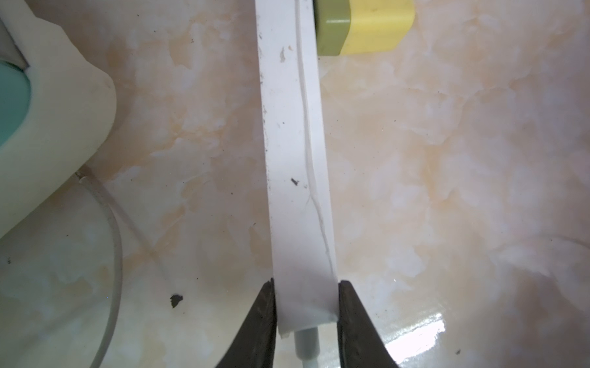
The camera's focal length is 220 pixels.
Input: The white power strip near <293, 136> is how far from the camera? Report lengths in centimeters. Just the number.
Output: 8.5
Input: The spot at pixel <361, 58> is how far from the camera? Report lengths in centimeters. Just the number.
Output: 12.7
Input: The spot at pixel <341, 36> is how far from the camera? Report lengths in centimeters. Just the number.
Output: 10.4
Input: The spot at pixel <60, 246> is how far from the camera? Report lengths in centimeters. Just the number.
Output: 12.8
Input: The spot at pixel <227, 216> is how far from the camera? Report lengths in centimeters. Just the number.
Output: 12.7
